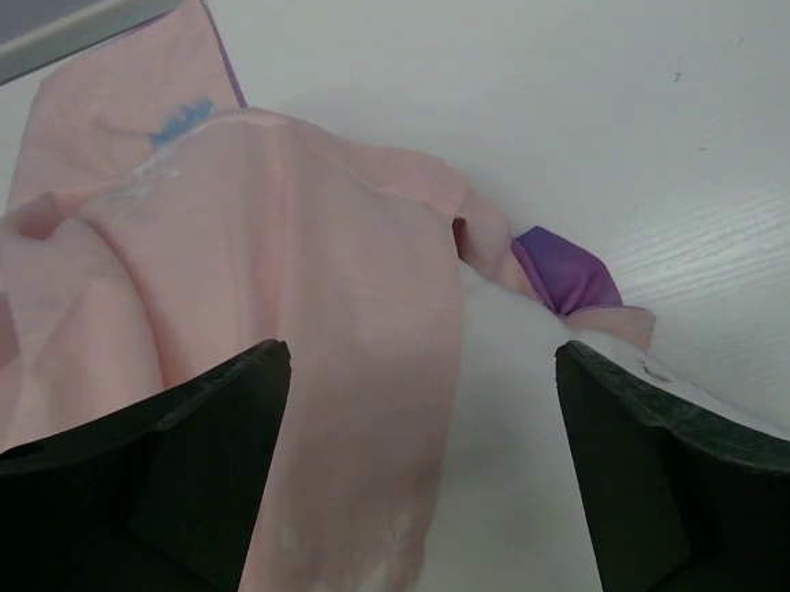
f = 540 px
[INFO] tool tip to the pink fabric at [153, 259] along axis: 6.6 centimetres
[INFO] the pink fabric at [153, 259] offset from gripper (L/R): 11.3 centimetres to the left
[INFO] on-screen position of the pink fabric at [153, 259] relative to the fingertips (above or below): above
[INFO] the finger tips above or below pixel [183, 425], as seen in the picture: above
